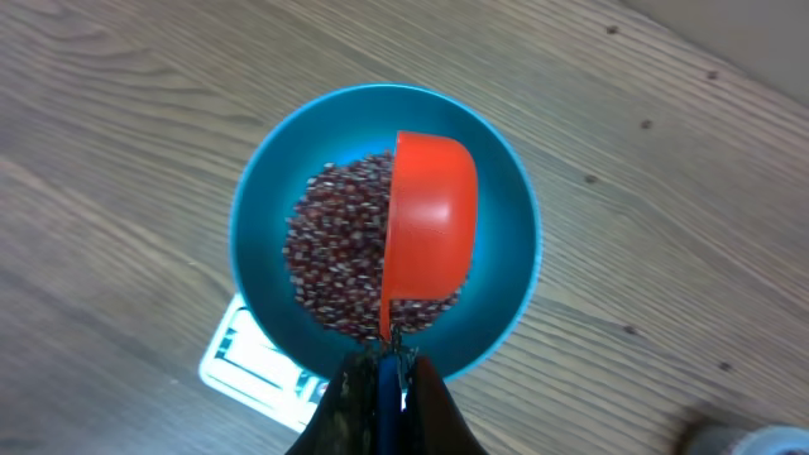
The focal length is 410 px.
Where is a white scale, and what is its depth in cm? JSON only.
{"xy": [245, 368], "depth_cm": 28.8}
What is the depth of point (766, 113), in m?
0.356
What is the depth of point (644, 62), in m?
0.354
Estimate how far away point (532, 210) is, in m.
0.224
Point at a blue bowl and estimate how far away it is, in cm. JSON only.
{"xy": [344, 127], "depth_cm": 25.4}
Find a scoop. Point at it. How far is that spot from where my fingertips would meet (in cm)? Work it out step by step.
Where the fingertips would meet: at (400, 376), depth ≈ 9.5 cm
Scoop: at (434, 182), depth ≈ 13.2 cm
Ahead = object depth - fingertip depth = 13.2 - 9.5 = 3.7 cm
Right of the fingertips ≈ 1.1 cm
Down from the fingertips ≈ -4.9 cm
Distance = √(ahead² + right² + down²) = √(3.7² + 1.1² + (-4.9)²) = 6.2 cm
